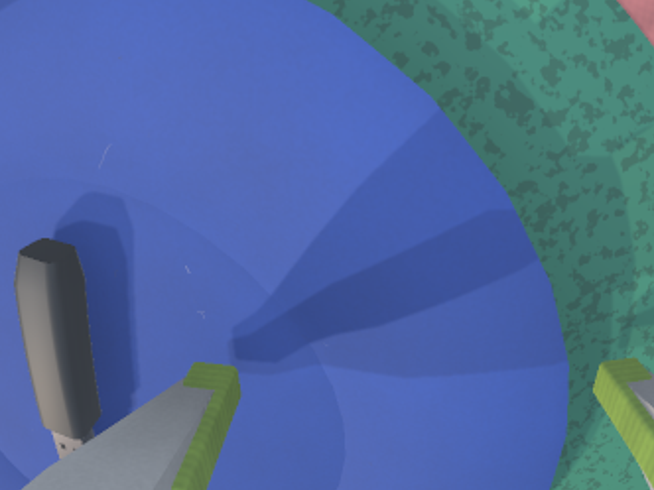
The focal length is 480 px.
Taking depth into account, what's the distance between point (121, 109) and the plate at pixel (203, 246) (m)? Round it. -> around 0.03 meters
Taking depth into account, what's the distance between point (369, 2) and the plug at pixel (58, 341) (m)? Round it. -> around 0.08 meters
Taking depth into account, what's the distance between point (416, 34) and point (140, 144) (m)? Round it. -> around 0.05 meters
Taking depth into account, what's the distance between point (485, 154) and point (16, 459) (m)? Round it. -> around 0.15 meters
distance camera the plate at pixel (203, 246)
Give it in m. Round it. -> around 0.08 meters
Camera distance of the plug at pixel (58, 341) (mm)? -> around 79 millimeters
